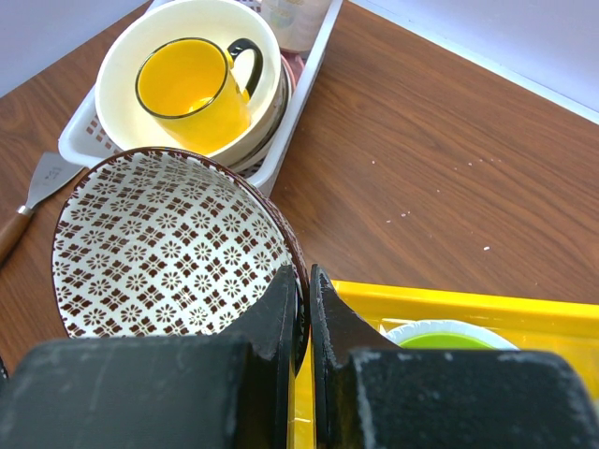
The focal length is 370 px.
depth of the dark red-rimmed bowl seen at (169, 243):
187 mm
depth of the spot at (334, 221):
437 mm
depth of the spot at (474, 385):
31 mm
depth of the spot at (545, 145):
440 mm
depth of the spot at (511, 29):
480 mm
